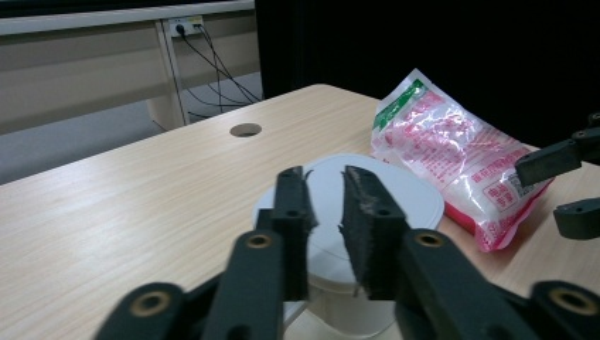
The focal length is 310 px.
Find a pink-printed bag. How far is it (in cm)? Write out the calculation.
Location: (432, 138)
Opposite edges: (387, 96), (524, 216)
Size in pixels = √((524 − 387)² + (216 − 96)²) = 182 px
Actual size ≈ 19.4 cm
Distance = focal length × actual size ÷ size in pixels = 310 × 19.4 ÷ 182 = 33.0 cm
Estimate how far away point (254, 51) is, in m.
1.698
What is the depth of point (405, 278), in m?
0.071
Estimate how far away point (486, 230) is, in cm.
25.2
